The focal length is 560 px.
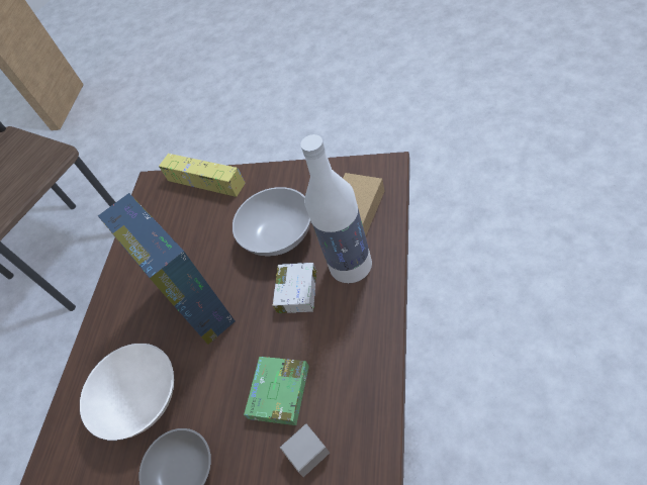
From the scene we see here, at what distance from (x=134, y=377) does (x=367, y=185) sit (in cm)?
52.6

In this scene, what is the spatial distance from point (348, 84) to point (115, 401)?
1922 mm

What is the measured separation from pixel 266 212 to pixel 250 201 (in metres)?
0.04

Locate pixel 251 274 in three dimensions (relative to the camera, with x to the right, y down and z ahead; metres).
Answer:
(-0.132, 0.058, 1.016)

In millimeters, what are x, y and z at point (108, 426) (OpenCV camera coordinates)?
(-338, 290, 878)

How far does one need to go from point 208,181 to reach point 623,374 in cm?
124.0

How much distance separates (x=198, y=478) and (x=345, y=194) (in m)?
0.47

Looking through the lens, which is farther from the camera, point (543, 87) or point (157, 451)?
point (543, 87)

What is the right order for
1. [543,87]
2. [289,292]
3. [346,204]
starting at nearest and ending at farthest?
[346,204], [289,292], [543,87]

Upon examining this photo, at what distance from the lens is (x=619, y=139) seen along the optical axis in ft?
6.60

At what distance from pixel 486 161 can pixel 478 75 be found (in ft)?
1.62

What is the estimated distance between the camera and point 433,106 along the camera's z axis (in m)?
2.31

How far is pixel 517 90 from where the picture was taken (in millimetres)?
2264

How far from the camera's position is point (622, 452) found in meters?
1.44

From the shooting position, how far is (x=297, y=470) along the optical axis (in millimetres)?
766

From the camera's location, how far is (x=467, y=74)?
7.815 ft

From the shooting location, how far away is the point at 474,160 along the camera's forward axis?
6.889ft

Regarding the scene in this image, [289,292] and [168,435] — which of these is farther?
[289,292]

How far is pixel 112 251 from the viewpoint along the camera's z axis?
1.12m

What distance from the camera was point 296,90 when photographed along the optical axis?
256.5cm

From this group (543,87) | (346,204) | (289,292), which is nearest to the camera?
(346,204)

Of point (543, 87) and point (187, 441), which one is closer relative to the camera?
point (187, 441)

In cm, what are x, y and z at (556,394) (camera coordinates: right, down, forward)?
(64.8, 42.3, 155.1)
